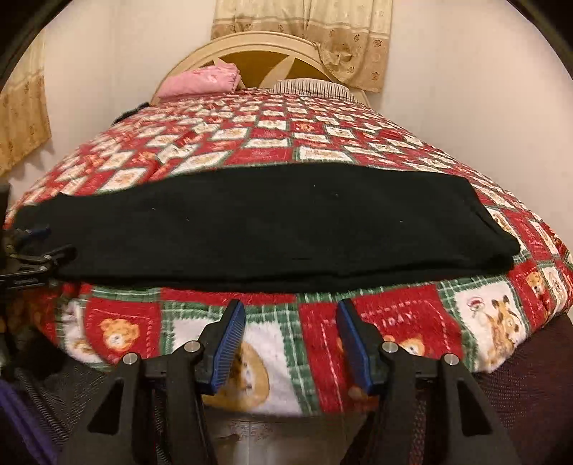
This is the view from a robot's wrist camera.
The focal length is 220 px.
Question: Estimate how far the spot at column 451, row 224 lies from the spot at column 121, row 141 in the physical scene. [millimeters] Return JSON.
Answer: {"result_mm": 806}

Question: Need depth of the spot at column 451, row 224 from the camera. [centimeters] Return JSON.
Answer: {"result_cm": 15.6}

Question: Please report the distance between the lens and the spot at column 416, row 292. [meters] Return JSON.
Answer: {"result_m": 0.132}

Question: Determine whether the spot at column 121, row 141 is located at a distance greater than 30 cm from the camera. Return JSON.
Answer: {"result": true}

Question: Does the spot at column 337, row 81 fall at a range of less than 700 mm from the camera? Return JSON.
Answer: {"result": false}

